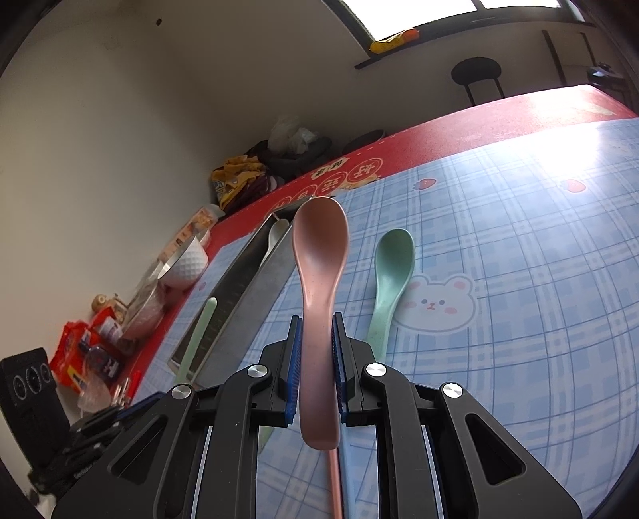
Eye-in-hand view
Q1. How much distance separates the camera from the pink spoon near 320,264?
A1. 5.5 in.

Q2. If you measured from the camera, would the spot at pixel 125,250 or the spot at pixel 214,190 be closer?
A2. The spot at pixel 125,250.

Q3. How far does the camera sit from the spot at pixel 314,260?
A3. 5.6 in.

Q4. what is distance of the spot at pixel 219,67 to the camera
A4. 38.1 in.

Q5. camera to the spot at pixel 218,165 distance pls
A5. 43.8 in.

